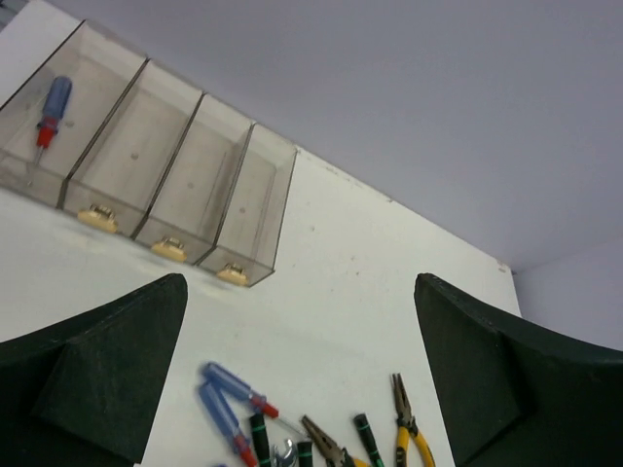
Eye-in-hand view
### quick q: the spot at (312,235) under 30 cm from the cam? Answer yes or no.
no

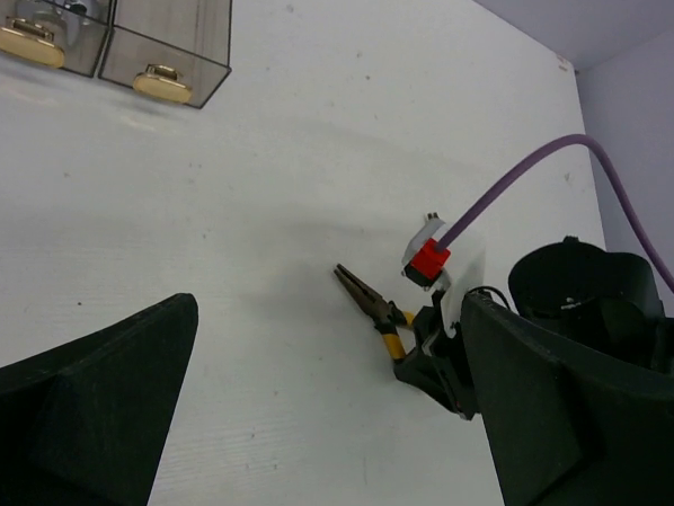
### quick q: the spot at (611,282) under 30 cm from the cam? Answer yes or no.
yes

